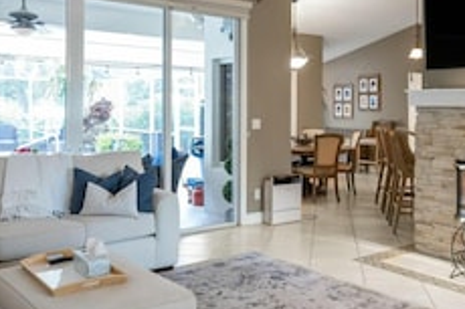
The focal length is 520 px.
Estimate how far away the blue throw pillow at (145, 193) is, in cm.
418.8
